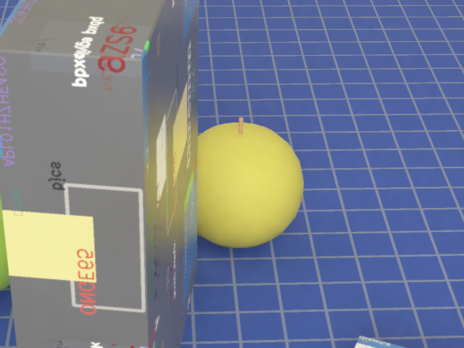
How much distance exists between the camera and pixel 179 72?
51.4 centimetres

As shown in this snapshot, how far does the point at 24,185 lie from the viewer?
43.8 centimetres

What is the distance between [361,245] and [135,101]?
1.014ft

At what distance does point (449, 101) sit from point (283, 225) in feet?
0.831

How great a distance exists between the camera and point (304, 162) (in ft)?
2.534

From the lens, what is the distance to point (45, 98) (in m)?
0.416

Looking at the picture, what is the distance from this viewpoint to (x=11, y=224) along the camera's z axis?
17.68 inches

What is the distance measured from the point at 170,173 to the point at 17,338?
101 millimetres

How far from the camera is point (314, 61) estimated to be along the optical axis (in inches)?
35.73

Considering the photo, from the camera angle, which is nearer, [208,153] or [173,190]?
[173,190]

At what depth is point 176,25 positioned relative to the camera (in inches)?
19.35

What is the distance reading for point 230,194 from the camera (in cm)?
63.9

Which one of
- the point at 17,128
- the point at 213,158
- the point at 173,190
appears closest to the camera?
the point at 17,128

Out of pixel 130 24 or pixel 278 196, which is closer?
pixel 130 24

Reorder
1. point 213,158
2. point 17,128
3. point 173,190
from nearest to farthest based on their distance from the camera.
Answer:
point 17,128
point 173,190
point 213,158

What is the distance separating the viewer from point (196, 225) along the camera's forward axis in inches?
25.24

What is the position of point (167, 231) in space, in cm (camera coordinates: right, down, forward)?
(-3.0, 2.7, 51.1)

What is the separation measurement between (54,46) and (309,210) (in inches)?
13.36

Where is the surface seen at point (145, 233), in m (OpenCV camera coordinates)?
(-0.035, 0.024, 0.445)

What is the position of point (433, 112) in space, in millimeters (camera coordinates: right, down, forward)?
(153, -47, 840)

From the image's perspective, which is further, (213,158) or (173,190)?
(213,158)

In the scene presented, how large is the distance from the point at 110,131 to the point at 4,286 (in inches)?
9.18

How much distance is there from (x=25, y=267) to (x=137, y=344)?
0.195ft
